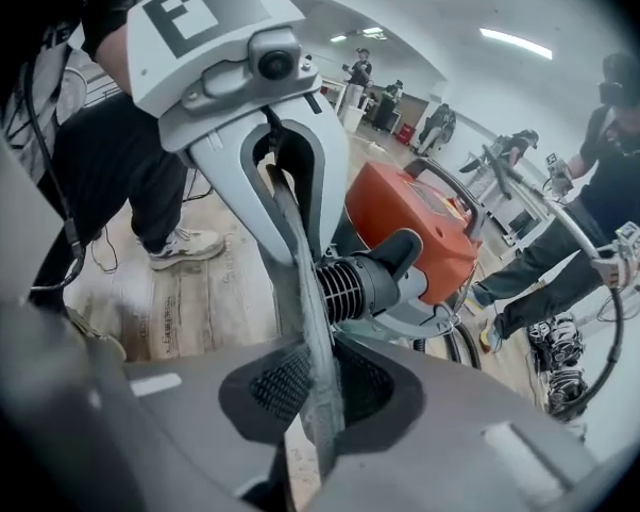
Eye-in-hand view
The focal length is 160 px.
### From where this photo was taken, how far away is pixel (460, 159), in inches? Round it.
101

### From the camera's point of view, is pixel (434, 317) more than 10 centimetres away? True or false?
true

